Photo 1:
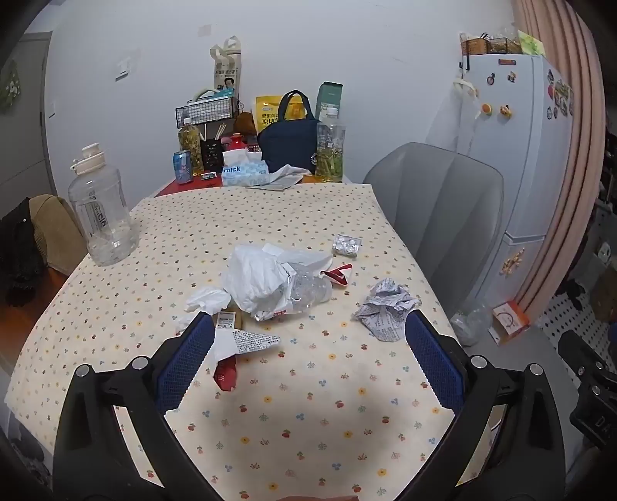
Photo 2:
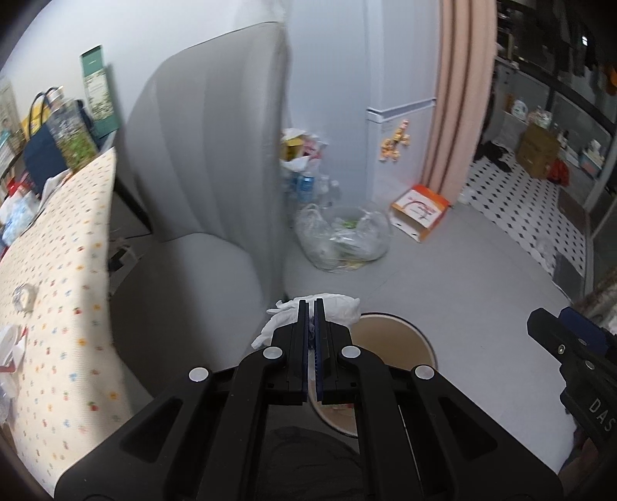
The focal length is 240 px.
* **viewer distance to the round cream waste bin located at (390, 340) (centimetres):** 48.4
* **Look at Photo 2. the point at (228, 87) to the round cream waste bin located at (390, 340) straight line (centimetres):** 58.9
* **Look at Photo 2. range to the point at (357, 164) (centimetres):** 89.1
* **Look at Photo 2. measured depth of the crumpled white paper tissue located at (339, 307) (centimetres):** 14.1
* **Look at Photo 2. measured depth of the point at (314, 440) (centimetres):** 24.8
